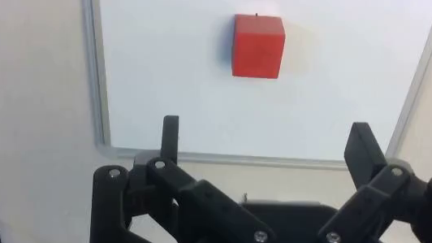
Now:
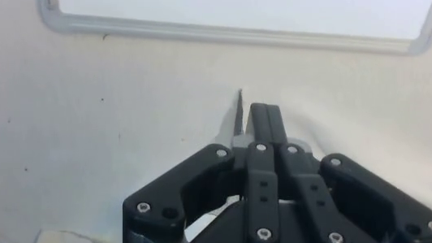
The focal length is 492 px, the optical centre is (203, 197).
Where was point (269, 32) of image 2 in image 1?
[264, 157]
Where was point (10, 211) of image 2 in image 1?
out of view
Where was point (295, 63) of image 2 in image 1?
[286, 177]
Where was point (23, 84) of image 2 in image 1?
[80, 190]
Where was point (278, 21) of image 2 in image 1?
[271, 151]
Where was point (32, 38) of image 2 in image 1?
[89, 161]
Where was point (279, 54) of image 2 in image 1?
[273, 170]
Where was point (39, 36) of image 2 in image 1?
[94, 160]
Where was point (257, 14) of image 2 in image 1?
[255, 146]
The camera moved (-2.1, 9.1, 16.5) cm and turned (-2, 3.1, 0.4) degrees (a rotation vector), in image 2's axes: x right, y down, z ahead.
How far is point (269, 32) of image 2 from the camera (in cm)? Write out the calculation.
In image 1: (264, 157)
Lens distortion: small
Without the rotation = (264, 157) rotated by (2, -3.1, -0.4) degrees = (237, 140)
Shift in y = 140 - 32 = 108 px
Pixels from centre = 140 - 197 = -57 px
Depth = (focal length * move down - pixels from centre * move ahead) / shift = (492 * 9.1 - (-57) * 16.5) / 108 = (4477.2 - (-940.5)) / 108 = 5417.7 / 108 = 50.2 cm
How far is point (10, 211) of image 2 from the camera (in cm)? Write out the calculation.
In image 1: out of view, so can't triangulate
Depth ~ 67.6 cm
